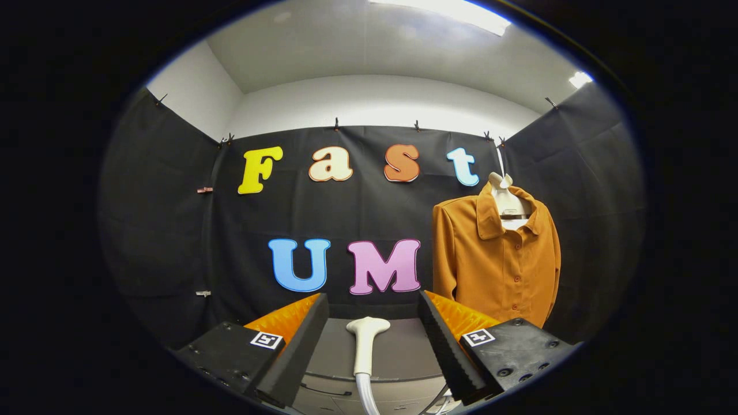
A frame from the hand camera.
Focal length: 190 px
(1) How far away from the viewer does the spot at x=343, y=100 sit?
[1] 1455 mm
[2] 815 mm
Solution: [1]
(2) How far away from the viewer does the spot at x=429, y=157 sit?
[1] 512 mm
[2] 1049 mm
[3] 2150 mm
Solution: [2]
(3) How far away from the viewer does the orange-brown button shirt at x=496, y=259 sit?
[1] 379 mm
[2] 172 mm
Solution: [1]
(4) How far away from the viewer does the spot at x=344, y=219 sit?
[1] 1976 mm
[2] 931 mm
Solution: [2]
(5) How far away from the viewer does the spot at x=402, y=241 sit?
[1] 923 mm
[2] 1504 mm
[3] 2449 mm
Solution: [1]
